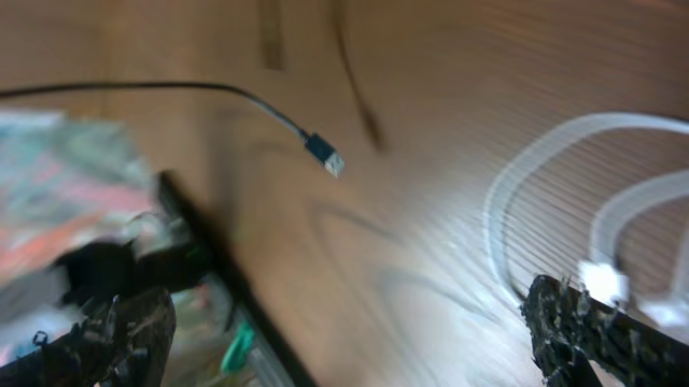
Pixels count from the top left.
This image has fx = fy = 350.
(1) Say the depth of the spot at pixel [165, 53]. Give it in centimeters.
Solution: 56.3 centimeters
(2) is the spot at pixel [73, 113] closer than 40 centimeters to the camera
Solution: No
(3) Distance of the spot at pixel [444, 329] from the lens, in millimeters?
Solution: 245 millimeters
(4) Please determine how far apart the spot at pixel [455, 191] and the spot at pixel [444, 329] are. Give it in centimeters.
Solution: 9.9 centimeters
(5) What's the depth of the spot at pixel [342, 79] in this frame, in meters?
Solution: 0.291 meters
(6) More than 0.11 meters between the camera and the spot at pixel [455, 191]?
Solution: Yes
